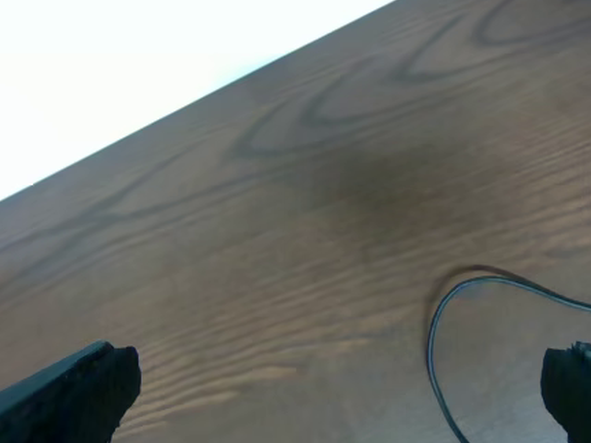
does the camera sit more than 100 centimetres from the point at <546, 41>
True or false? false
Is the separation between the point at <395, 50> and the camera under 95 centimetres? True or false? true
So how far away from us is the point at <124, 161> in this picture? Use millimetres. 584 millimetres
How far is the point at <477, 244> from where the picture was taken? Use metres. 0.387 metres
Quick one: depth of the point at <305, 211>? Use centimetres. 46.4 centimetres
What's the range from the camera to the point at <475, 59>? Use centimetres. 44.9 centimetres
